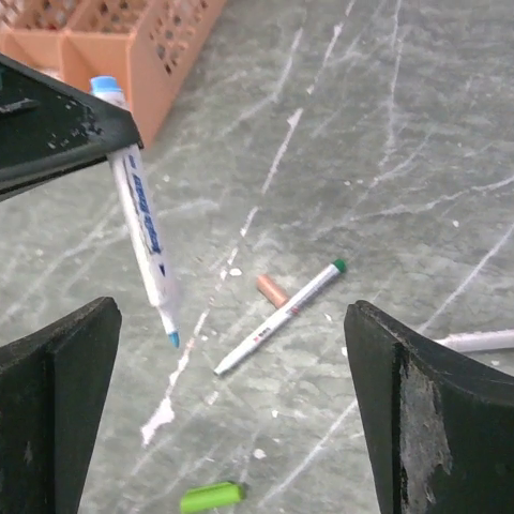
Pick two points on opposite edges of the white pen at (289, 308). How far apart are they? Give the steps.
True span ≈ 12.9 cm
Endpoints: (215, 373), (343, 262)
Span in pixels = √((343 − 215)² + (373 − 262)²) = 169 px
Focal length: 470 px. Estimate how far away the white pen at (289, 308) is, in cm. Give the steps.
Distance = focal length × true span / span in pixels = 470 × 12.9 / 169 = 35.9 cm
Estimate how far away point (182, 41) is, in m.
0.49
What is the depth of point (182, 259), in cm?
40.9
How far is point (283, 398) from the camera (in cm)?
33.5
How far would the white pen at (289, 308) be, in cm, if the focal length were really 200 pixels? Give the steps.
Distance = focal length × true span / span in pixels = 200 × 12.9 / 169 = 15.3 cm
